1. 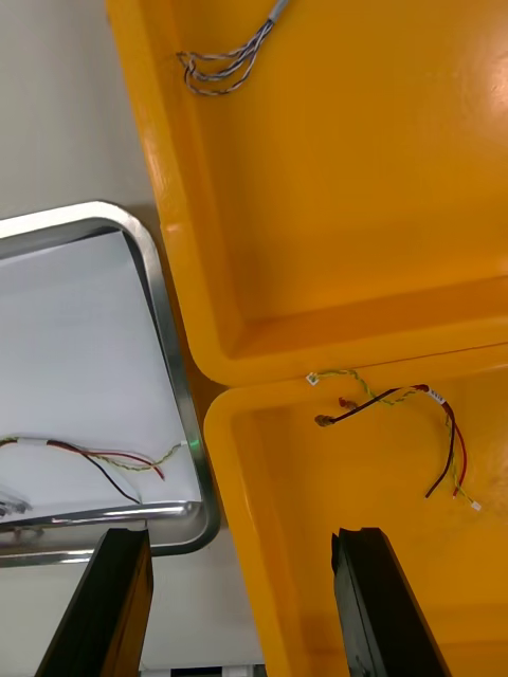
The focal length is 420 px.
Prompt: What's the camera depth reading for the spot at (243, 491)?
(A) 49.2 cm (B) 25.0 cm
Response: (B)

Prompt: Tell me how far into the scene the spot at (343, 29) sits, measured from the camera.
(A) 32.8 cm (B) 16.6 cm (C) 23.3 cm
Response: (C)

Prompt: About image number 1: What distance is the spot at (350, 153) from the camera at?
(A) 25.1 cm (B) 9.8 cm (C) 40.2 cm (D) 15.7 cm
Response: (A)

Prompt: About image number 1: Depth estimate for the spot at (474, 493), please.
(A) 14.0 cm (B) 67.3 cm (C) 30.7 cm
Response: (C)

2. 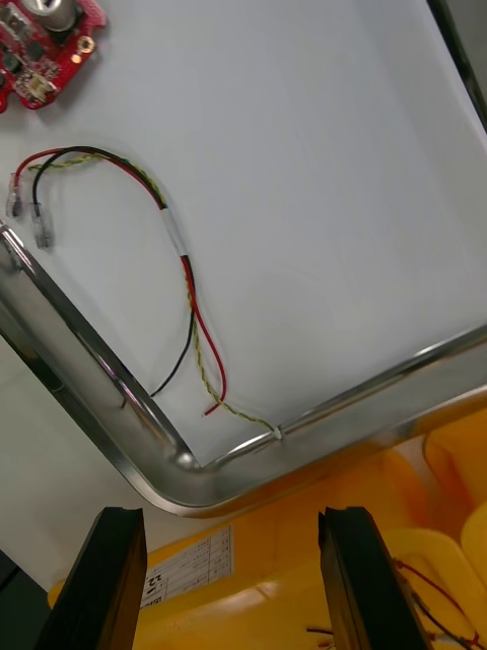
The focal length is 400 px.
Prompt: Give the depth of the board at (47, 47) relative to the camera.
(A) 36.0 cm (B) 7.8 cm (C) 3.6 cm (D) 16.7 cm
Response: (D)

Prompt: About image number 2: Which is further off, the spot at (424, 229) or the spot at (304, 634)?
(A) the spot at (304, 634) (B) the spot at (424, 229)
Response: (A)

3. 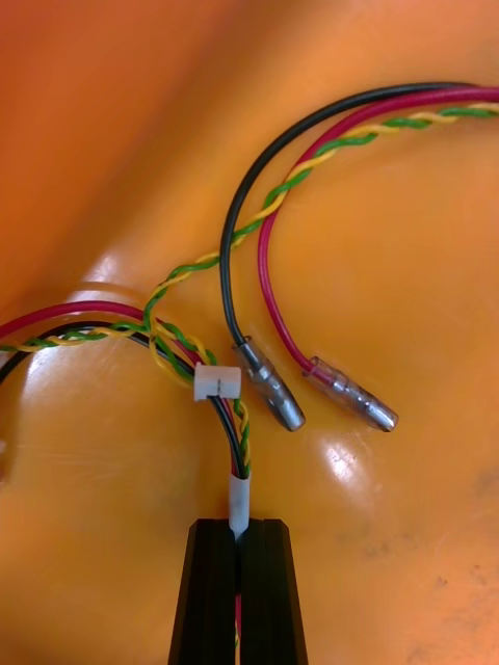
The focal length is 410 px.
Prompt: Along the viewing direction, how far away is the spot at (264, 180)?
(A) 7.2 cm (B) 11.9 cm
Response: (A)

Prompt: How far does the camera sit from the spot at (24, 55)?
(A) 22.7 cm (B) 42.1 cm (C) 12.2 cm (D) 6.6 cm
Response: (D)

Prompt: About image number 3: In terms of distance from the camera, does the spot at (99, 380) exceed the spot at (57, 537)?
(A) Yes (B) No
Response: (B)

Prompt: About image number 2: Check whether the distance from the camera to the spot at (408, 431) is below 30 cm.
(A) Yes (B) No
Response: (A)

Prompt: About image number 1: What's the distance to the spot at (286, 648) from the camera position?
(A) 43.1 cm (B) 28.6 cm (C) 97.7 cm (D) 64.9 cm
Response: (B)

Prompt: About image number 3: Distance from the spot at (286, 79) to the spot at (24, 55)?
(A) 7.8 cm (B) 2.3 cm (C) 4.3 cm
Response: (C)

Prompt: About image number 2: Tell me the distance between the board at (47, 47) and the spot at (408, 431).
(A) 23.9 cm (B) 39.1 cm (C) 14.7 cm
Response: (A)

